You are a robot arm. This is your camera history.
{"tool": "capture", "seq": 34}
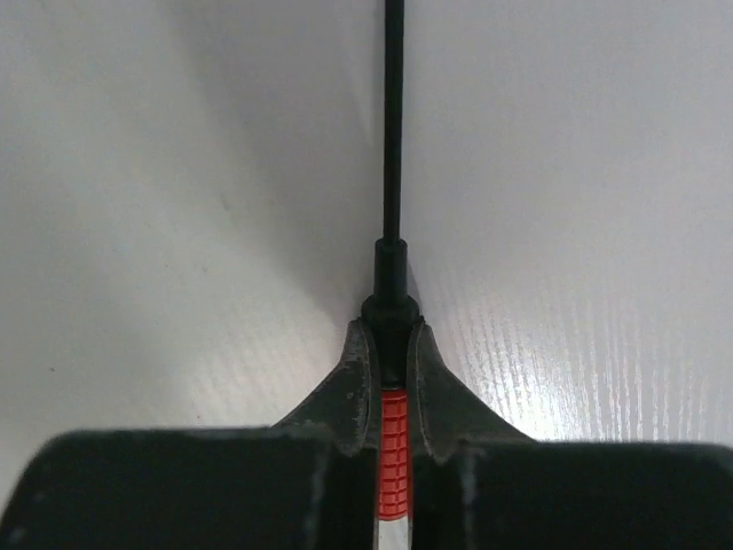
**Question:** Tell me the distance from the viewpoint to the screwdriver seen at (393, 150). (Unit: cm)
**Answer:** Roughly 12.1 centimetres.

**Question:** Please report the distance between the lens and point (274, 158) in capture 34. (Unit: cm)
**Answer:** I'd say 12.6 centimetres.

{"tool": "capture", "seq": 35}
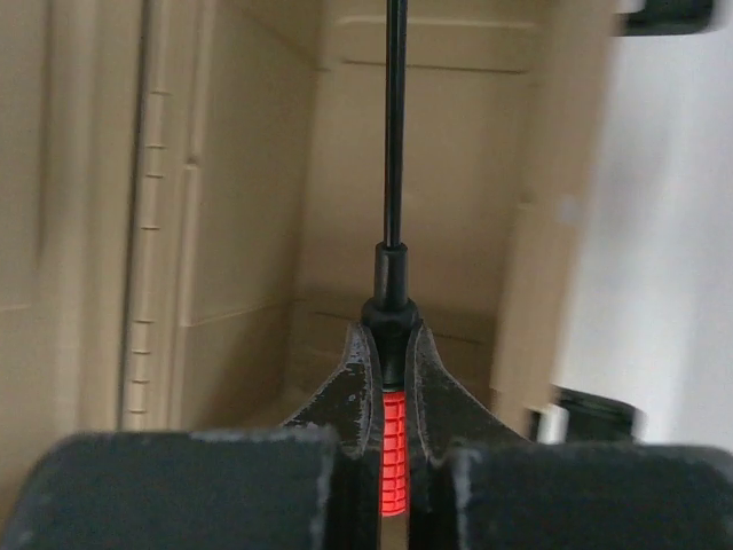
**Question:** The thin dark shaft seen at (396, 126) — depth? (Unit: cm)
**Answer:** That's 12.1 centimetres.

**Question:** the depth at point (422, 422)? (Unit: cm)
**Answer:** 7.6 centimetres.

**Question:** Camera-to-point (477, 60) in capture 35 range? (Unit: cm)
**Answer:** The depth is 40.9 centimetres.

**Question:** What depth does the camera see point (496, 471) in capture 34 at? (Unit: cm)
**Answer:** The depth is 3.2 centimetres.

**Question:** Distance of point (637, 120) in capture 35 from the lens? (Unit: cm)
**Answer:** Its depth is about 37.4 centimetres.

